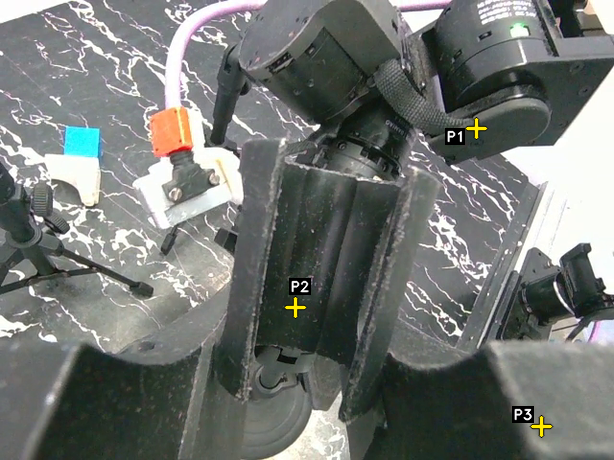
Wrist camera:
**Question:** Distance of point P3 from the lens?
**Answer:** Around 3.0 cm

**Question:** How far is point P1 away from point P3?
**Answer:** Around 17.8 cm

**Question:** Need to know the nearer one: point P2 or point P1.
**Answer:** Point P2

